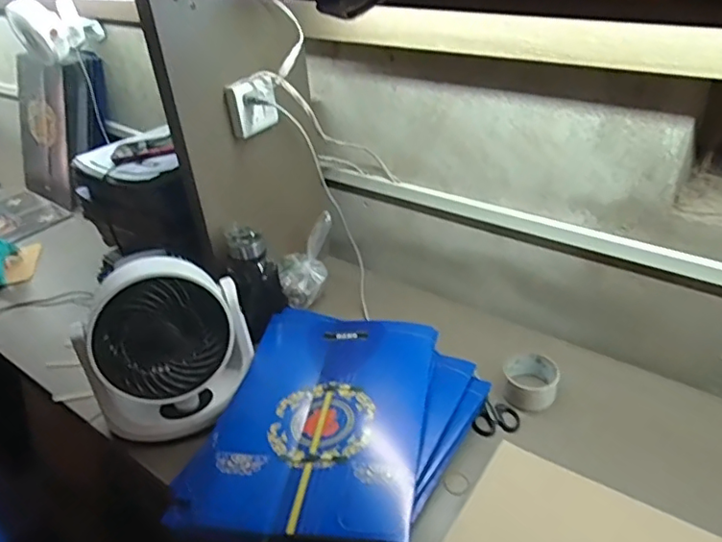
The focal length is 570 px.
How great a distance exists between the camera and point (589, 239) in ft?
3.393

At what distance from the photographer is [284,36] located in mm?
1007

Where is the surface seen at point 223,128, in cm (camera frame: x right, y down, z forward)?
(-24.3, -25.2, 100.9)

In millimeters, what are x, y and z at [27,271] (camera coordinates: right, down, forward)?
(-864, 1, 1482)

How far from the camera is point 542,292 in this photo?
46.25 inches

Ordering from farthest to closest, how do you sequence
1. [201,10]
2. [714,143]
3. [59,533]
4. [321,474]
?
[59,533] → [714,143] → [201,10] → [321,474]

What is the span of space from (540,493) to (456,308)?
43.3cm

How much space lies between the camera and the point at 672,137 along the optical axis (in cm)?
88.6

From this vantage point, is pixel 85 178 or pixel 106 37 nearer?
pixel 85 178

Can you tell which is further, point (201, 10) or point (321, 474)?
point (201, 10)

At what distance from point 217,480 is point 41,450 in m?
1.159

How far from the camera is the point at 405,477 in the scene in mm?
767

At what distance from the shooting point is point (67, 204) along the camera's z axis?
5.985 feet

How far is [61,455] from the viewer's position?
1554 millimetres

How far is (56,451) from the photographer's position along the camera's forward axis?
1570 mm

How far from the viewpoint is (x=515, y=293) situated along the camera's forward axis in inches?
48.22

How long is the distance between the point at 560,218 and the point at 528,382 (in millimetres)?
312

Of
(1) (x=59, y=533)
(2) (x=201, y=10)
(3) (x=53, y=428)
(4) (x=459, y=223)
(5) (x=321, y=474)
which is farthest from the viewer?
(3) (x=53, y=428)

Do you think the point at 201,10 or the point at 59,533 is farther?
the point at 59,533

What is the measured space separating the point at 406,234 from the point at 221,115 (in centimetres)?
51.8

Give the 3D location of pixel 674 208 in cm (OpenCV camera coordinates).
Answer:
(52.0, -10.4, 95.0)

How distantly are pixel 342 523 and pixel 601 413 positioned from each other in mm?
448

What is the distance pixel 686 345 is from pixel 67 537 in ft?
4.691
